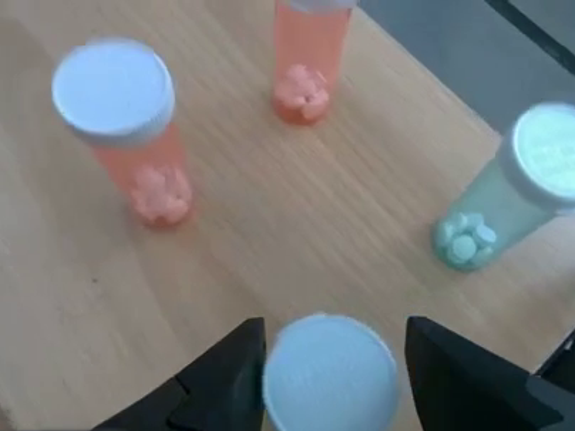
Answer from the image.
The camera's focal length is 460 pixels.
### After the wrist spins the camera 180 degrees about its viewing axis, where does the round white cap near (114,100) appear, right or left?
Right

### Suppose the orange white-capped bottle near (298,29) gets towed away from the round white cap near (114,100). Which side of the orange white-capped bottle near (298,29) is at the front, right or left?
Right

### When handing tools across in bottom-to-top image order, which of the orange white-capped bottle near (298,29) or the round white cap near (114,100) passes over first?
The round white cap

